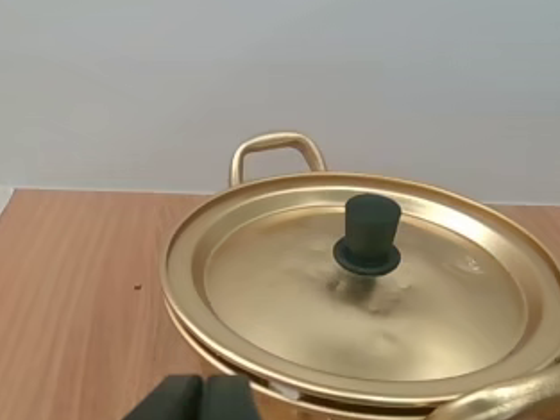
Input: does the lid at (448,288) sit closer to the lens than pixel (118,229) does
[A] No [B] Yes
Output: [B]
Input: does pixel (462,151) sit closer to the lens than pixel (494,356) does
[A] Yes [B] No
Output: [B]
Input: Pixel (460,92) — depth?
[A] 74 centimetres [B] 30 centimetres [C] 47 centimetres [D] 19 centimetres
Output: [C]
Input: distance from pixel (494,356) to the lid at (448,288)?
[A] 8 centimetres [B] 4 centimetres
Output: [B]
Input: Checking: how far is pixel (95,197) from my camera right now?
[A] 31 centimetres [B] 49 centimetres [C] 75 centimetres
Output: [B]
